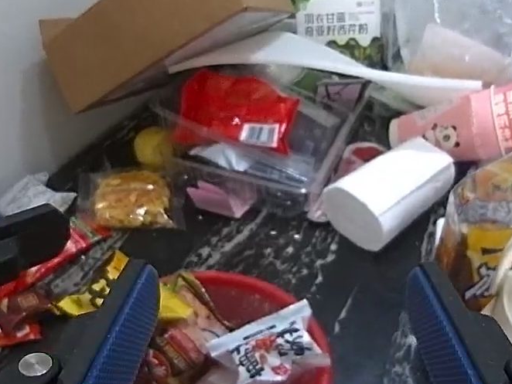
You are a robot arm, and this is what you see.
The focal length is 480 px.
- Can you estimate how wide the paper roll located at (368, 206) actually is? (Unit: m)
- Roughly 0.073m
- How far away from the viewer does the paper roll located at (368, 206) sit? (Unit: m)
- Roughly 0.434m
